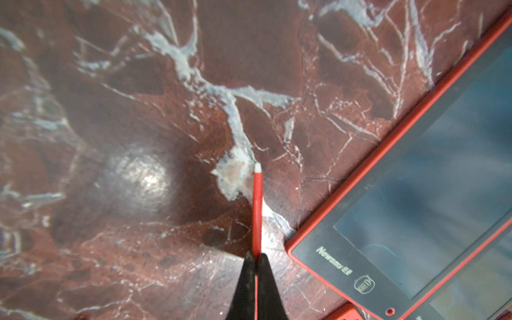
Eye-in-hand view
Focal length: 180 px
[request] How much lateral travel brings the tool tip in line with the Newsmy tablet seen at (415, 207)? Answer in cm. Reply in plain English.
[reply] To be in line with the Newsmy tablet seen at (415, 207), the fingertips should slide 10.0 cm right.
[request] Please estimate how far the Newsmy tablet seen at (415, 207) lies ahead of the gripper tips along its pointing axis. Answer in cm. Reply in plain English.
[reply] Projected onto the approach axis, the distance from the fingertips to the Newsmy tablet seen at (415, 207) comes to 2.5 cm.
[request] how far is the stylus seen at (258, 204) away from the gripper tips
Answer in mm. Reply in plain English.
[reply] The stylus seen at (258, 204) is located 33 mm from the end effector's fingertips.
